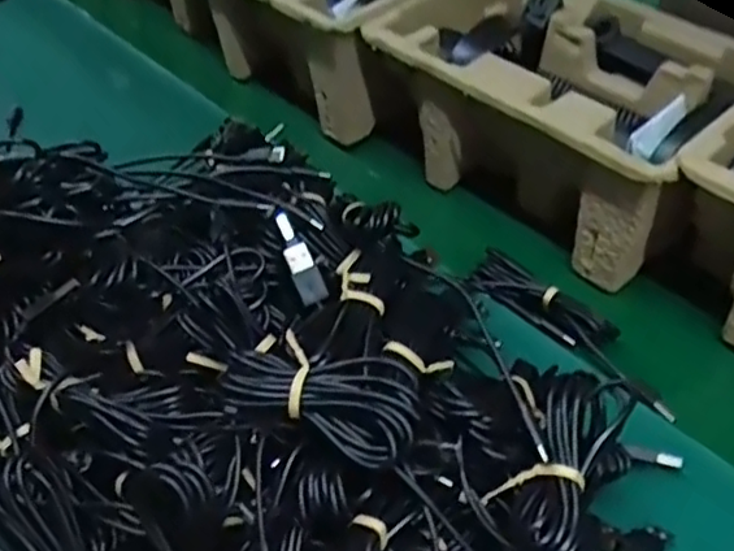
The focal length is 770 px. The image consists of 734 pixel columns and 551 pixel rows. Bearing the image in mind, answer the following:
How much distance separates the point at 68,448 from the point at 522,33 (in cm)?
39.8

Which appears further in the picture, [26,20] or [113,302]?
[26,20]

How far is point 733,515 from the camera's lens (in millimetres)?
379

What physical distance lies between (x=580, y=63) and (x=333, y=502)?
13.42 inches

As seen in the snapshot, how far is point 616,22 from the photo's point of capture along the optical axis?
1.687 ft

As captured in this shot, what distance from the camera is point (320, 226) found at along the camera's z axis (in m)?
0.40

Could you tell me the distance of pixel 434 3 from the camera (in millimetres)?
548

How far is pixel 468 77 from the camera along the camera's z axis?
475mm

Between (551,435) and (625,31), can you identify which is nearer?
(551,435)

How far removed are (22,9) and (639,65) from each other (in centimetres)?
61.0

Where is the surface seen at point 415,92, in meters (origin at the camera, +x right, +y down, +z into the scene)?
(0.033, -0.126, 0.537)

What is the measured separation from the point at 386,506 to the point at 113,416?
0.394 ft

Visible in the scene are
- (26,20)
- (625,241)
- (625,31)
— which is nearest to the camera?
(625,241)

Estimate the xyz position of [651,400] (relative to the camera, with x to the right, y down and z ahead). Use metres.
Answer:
(0.151, 0.067, 0.423)

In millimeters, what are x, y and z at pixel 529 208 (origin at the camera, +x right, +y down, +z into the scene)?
(109, -45, 532)

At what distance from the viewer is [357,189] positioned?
562 mm

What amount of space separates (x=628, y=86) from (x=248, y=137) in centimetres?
25.3

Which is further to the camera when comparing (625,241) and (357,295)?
(625,241)

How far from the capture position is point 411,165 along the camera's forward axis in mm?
584

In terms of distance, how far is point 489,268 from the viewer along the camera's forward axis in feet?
1.59

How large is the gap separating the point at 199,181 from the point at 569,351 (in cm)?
23.1

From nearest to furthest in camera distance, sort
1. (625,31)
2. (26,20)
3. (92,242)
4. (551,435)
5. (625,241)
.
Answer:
(551,435)
(92,242)
(625,241)
(625,31)
(26,20)

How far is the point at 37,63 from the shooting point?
80.5 centimetres
